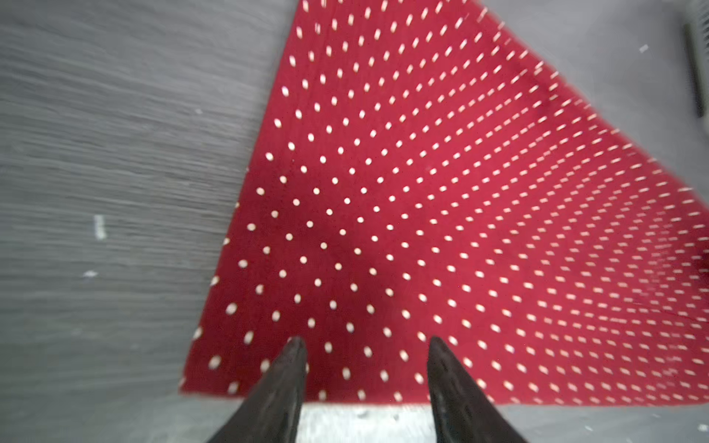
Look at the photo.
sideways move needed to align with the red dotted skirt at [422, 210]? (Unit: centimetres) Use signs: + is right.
3.9

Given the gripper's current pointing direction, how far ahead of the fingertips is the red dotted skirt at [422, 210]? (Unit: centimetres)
7.8

